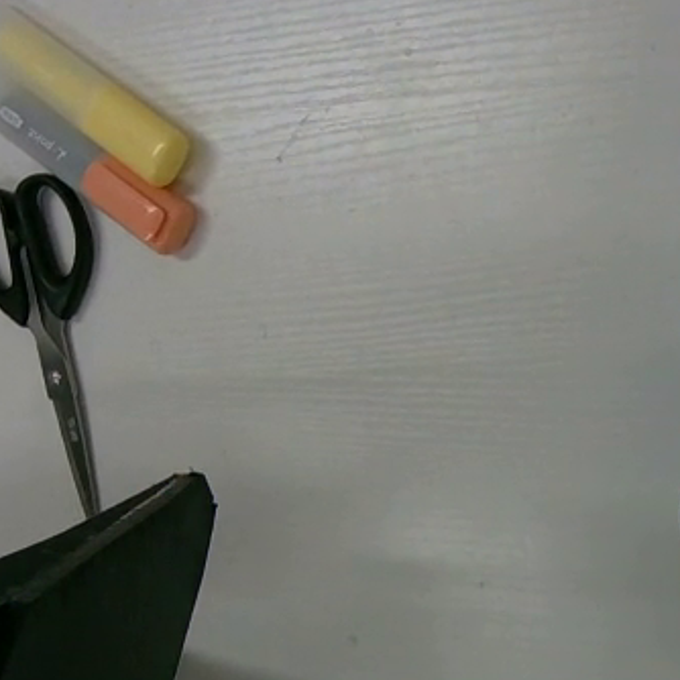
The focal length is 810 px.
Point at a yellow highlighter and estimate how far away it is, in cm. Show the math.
Location: (127, 129)
Edges: (59, 113), (94, 66)
Size in pixels = √((94 − 59)² + (113 − 66)²) = 59 px
Actual size ≈ 2.4 cm
Depth = focal length × actual size ÷ size in pixels = 810 × 2.4 ÷ 59 = 32.9 cm
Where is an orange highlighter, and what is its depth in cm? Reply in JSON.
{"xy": [153, 212], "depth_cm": 31.2}
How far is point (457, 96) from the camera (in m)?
0.285
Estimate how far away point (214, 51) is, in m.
0.312
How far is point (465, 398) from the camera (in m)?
0.300
